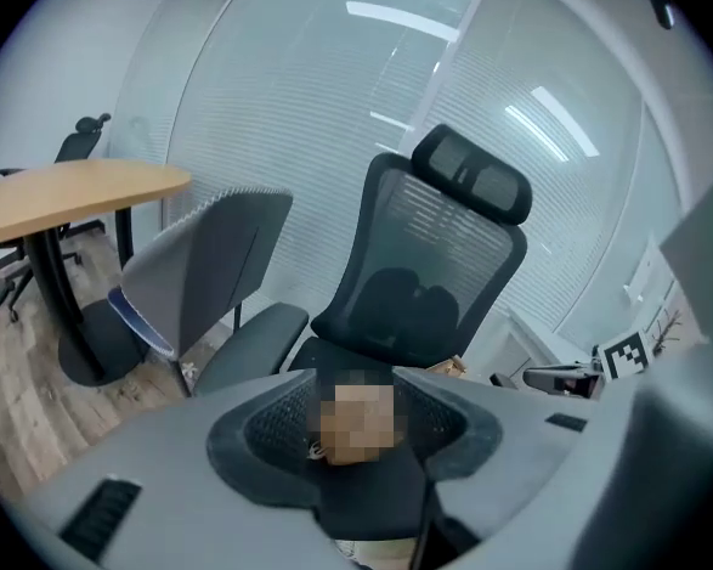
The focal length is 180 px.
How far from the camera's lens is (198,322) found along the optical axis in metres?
0.329

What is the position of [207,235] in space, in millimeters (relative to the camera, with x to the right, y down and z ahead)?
(-218, -71, 220)

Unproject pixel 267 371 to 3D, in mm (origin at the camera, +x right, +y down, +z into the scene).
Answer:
(-119, 116, 221)

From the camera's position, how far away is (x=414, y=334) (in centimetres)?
51.5

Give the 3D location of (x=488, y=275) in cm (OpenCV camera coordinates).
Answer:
(38.3, -2.6, 46.2)

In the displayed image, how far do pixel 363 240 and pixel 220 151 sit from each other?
69.0cm

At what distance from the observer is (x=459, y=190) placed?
41.8cm

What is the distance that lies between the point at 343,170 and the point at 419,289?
17.43 inches

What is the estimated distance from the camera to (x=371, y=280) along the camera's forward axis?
0.473m

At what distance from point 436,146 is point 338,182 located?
0.319 meters

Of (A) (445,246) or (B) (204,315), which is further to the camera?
(A) (445,246)

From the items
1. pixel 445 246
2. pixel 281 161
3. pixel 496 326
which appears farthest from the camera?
pixel 496 326

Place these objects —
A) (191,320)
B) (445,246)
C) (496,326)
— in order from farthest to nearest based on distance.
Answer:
(496,326) → (445,246) → (191,320)

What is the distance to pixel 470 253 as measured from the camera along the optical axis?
455mm

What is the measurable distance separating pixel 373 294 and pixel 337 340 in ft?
0.626

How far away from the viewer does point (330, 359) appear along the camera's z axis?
0.496m

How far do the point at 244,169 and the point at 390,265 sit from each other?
2.082ft

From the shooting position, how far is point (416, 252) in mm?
460

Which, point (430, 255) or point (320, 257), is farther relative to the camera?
point (320, 257)

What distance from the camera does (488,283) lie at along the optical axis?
0.466 meters

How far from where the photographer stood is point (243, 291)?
501 millimetres

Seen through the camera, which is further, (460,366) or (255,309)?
(255,309)

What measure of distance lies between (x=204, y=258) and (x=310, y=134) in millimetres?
521
